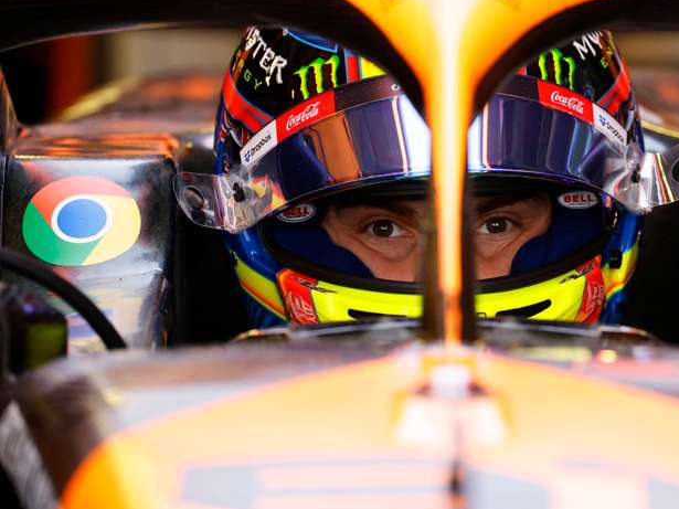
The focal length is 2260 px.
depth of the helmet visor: 1.3 m
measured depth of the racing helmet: 1.3 m
